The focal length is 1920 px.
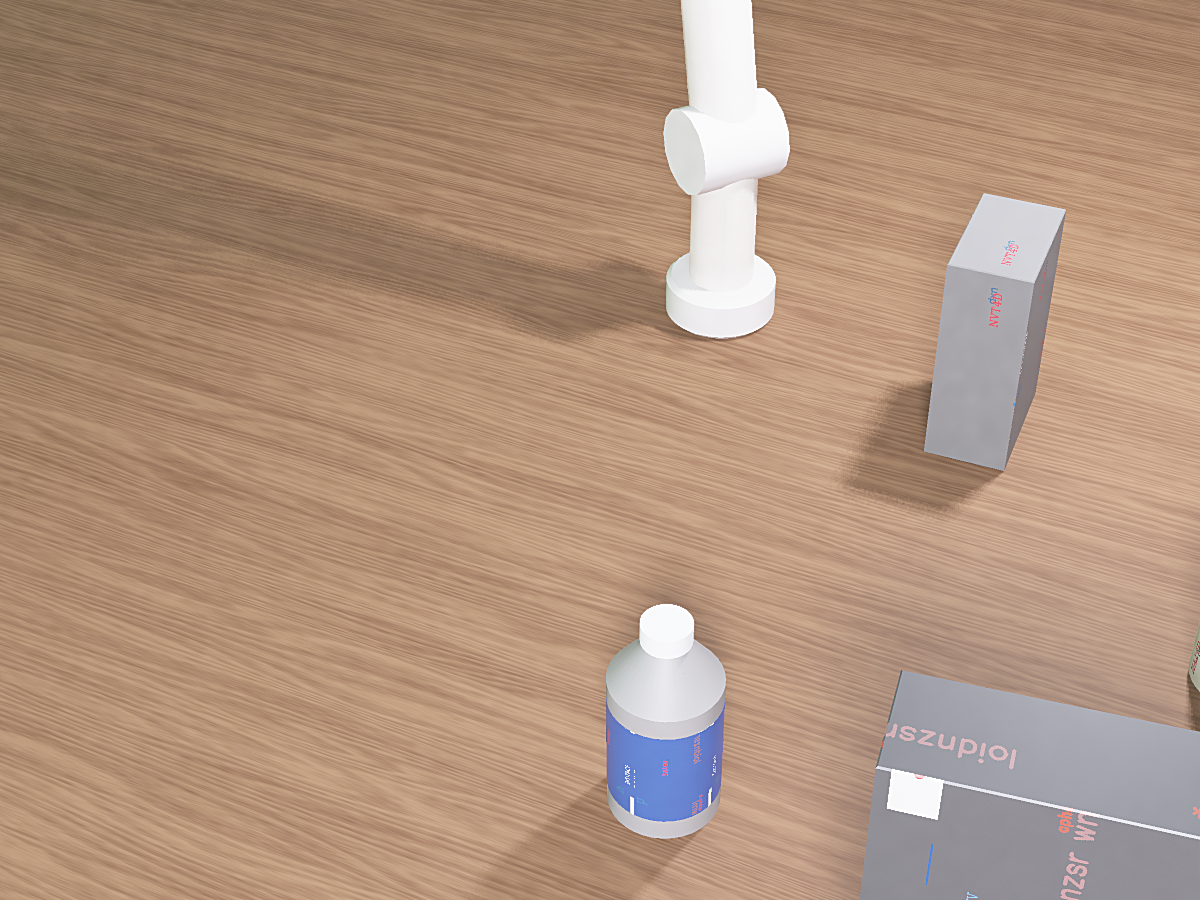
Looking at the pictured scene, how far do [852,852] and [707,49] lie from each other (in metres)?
0.598

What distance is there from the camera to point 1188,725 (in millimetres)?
1189

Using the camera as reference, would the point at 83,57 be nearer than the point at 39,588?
No

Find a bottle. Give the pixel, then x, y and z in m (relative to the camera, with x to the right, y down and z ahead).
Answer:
(664, 728), at (0.036, 0.155, 1.064)

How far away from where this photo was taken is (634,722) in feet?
3.506

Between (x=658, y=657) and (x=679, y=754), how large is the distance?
0.062 meters

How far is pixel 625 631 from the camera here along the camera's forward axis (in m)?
1.258

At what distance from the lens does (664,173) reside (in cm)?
171.3

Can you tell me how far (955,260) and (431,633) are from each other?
433mm

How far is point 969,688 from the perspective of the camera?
2.685 ft

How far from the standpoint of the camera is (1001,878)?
0.803 metres

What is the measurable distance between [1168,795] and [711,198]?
771mm

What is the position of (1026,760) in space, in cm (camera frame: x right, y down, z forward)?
(17.5, 12.7, 78.6)

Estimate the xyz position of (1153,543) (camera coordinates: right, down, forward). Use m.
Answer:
(0.382, 0.064, 1.321)

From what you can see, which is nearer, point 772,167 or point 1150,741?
point 1150,741

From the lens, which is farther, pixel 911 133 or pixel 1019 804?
pixel 911 133

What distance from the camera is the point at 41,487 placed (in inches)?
54.26

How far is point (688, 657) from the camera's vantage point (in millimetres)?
1064
